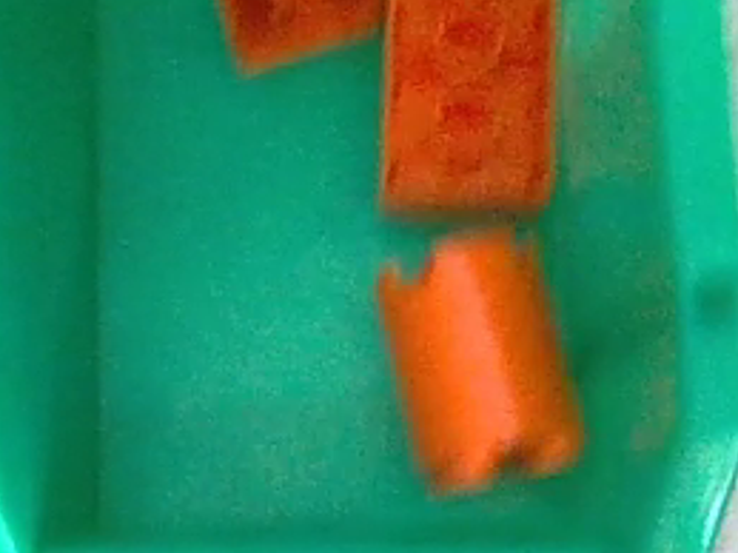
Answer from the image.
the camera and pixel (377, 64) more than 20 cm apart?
yes

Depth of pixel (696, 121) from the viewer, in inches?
Roughly 6.6 in from the viewpoint.

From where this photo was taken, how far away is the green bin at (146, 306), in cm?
Estimated at 23.8 cm.

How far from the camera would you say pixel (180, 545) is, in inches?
Approximately 7.5 in.

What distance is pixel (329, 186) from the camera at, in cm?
It's 24.4 cm away.

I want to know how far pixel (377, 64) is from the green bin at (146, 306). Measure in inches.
That's roughly 2.8 in.

